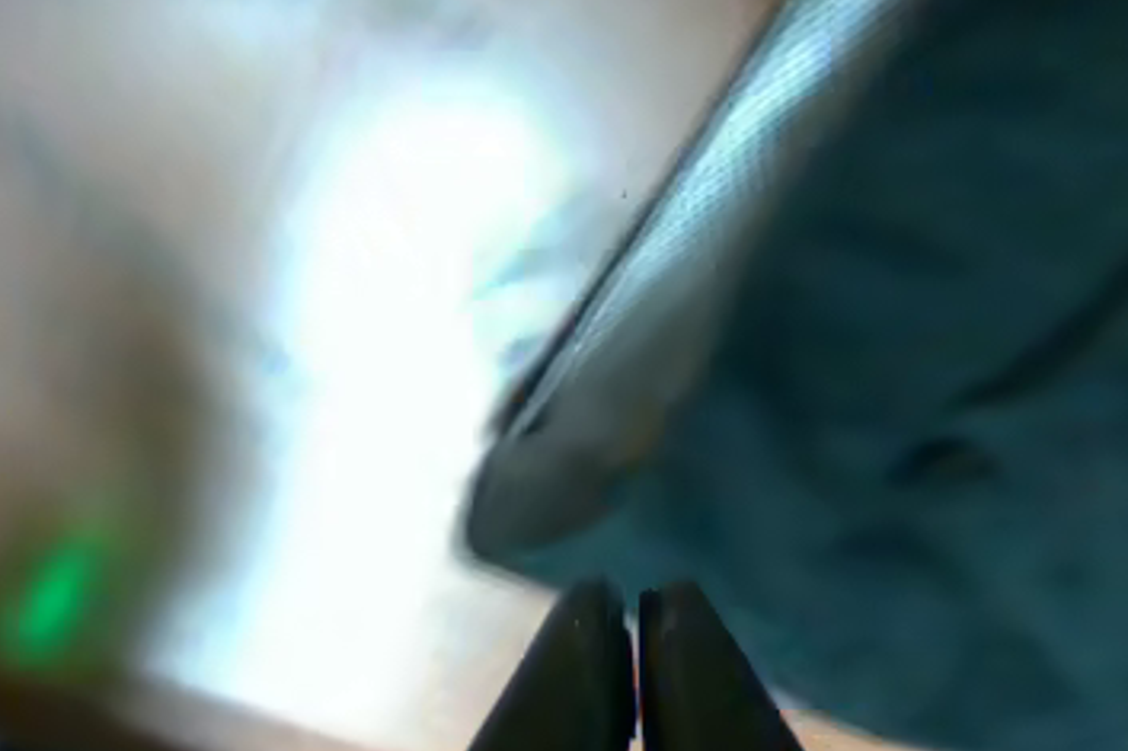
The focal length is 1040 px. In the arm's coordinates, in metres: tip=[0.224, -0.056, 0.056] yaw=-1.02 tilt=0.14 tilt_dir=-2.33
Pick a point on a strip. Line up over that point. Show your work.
Strip: at (723, 202)
Where the gripper would land: (612, 239)
Offset right in the picture ≈ 0.016 m
Offset up in the picture ≈ 0.008 m
Picture right, in the arm's axes = (cos(yaw), sin(yaw)) = (cos(-1.02), sin(-1.02)) = (0.523, -0.852)
Picture up, in the arm's axes = (-sin(yaw), cos(yaw)) = (0.852, 0.523)
Move = offset right × picture right + offset up × picture up = 0.016 × (0.523, -0.852) + 0.008 × (0.852, 0.523) = (0.015, -0.009) m
Target = tip + move = (0.224, -0.056) + (0.015, -0.009) = (0.239, -0.065) m
Distance to move = √(0.015² + (-0.009)²) = 0.017 m
Lined up to begin with (within 0.02 m)? 0.017 < 0.02, so yes
